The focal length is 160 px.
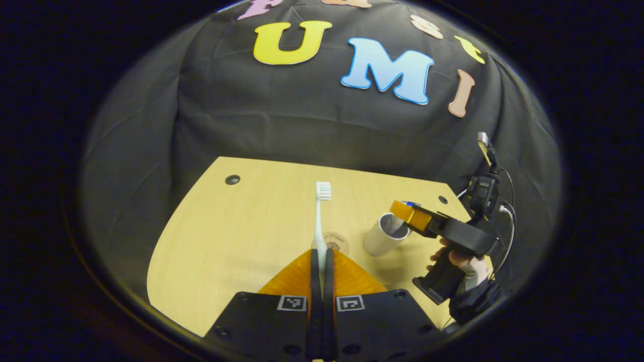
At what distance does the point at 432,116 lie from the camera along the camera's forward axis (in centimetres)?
61.6

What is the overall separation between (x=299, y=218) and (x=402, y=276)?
33.2cm

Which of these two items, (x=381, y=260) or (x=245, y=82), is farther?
(x=245, y=82)

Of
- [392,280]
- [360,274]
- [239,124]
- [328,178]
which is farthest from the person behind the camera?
[239,124]

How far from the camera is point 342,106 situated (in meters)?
0.658

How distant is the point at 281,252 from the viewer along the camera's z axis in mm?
325

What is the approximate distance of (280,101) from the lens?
657 mm

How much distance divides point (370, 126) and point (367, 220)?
51.4cm

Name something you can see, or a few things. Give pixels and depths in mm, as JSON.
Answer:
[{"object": "white cup", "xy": [381, 235], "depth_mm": 303}, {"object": "round brown coaster", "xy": [336, 243], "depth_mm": 362}]

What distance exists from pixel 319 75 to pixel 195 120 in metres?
0.765

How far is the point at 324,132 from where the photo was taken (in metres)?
0.747

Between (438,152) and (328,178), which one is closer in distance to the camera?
(328,178)

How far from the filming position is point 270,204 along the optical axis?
18.32 inches

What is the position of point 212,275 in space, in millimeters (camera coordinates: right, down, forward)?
(-256, 247, 242)

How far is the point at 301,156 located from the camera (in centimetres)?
83.4

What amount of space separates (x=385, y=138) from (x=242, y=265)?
0.814m

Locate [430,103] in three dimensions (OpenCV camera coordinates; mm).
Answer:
(548, -454, 571)

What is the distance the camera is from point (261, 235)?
36.0 centimetres
